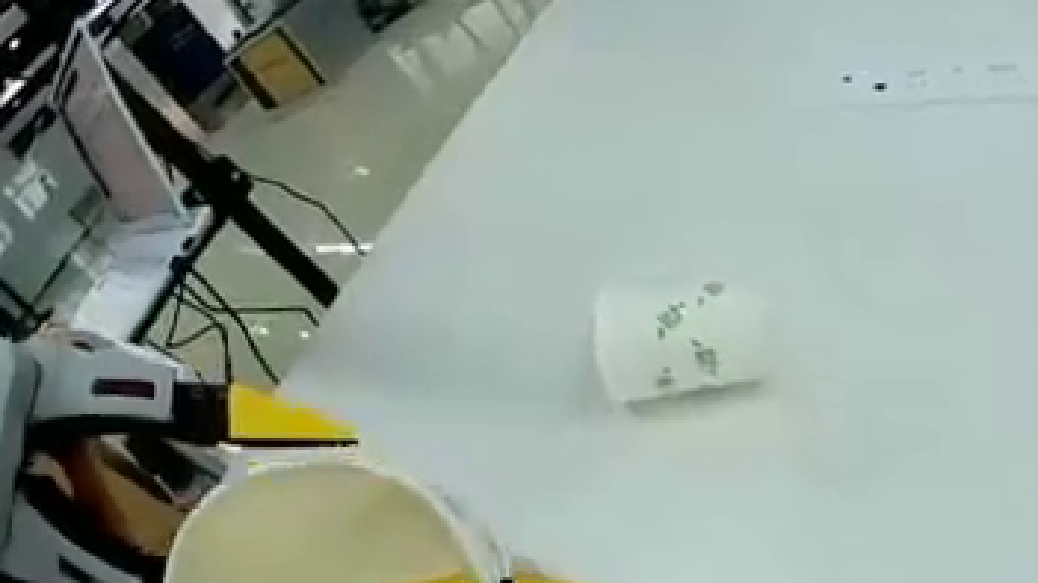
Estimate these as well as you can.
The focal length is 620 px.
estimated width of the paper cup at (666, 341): 2.1 in
